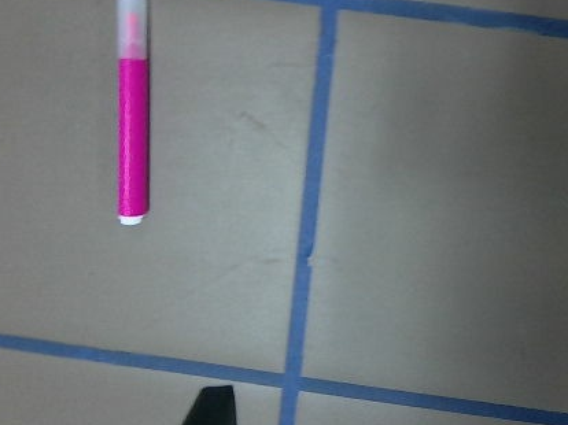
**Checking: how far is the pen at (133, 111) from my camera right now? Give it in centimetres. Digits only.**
37

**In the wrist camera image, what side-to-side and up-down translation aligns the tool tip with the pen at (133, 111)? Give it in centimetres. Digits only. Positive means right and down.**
-15, -7

